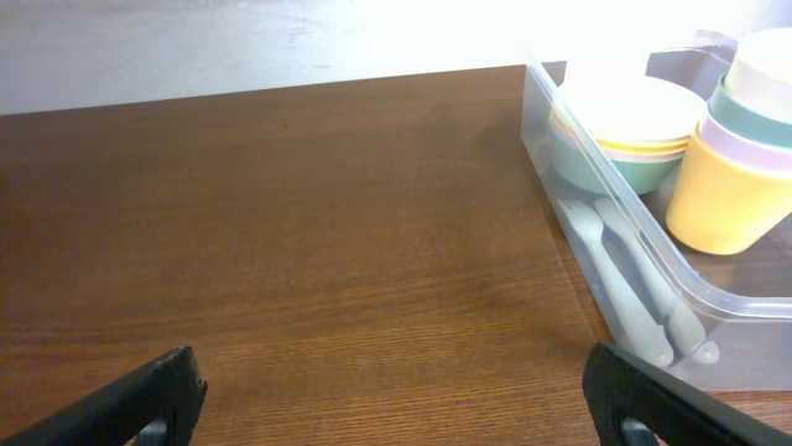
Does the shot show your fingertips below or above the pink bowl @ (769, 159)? Below
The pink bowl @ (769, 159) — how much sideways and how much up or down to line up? 21.5 cm to the right; 0.5 cm up
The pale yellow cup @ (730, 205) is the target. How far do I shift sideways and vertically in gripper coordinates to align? 22.0 cm to the right; 3.2 cm down
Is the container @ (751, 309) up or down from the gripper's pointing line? Down
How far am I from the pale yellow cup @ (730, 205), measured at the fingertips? 28.0 cm
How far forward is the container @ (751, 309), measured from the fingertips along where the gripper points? 6.0 cm
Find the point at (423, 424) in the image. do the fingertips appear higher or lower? Higher
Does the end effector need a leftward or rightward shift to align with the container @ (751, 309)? Right
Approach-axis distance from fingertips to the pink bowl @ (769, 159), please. 15.3 cm
